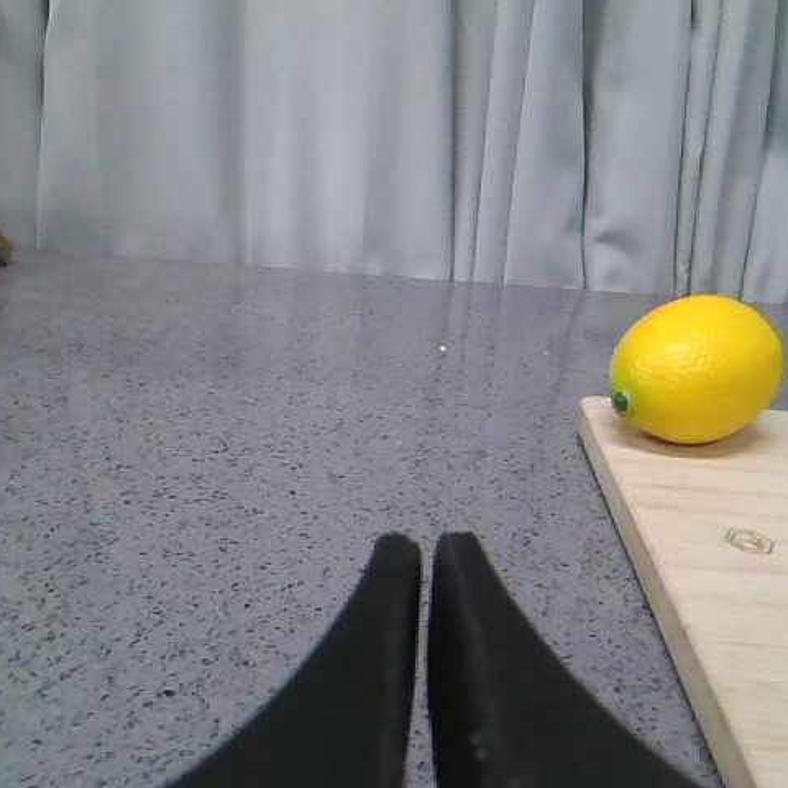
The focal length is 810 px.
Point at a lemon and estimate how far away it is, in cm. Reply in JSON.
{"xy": [696, 368], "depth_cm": 35.1}
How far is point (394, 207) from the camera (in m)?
0.723
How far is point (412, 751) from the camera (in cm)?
22.6
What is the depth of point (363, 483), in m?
0.363
